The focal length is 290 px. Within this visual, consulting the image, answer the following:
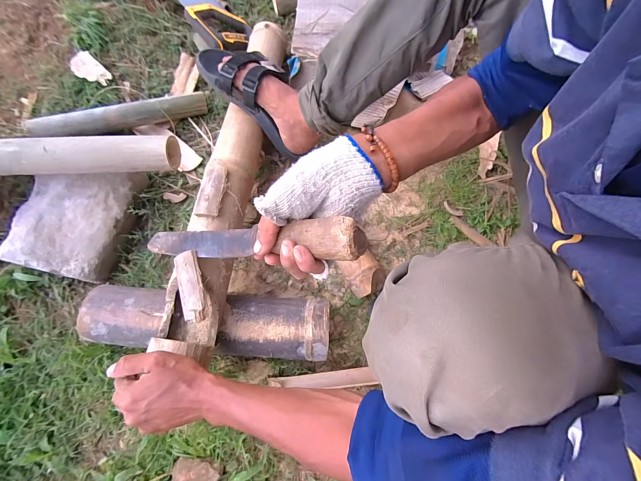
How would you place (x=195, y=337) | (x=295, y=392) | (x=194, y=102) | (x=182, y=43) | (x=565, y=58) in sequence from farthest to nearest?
(x=182, y=43) → (x=194, y=102) → (x=195, y=337) → (x=295, y=392) → (x=565, y=58)

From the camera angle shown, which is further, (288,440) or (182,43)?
(182,43)

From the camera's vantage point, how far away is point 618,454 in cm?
13.6

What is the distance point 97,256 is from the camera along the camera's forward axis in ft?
1.86

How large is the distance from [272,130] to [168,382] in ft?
1.57

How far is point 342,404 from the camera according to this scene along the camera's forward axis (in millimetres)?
301

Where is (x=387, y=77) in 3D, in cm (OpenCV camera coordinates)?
(10.4, -25.1, 44.9)

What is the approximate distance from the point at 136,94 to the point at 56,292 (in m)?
0.48

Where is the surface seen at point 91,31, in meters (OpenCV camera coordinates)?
(-0.552, -0.502, 0.701)

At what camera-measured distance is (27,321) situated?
0.57m

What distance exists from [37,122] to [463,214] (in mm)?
894

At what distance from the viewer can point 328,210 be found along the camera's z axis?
278mm

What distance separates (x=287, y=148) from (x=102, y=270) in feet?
1.46

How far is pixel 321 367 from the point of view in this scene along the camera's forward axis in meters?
0.56

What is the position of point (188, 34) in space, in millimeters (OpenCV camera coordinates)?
(-346, -541, 763)

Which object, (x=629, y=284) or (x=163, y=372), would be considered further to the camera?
(x=163, y=372)

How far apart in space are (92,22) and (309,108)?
63.8cm

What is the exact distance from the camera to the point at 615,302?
6.45 inches

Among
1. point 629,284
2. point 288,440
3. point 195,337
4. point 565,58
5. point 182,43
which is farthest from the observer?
point 182,43

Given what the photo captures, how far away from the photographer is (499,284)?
0.544 ft

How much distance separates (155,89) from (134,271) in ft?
1.50

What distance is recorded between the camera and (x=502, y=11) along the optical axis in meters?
0.34

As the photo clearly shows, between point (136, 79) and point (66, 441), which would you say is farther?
point (136, 79)
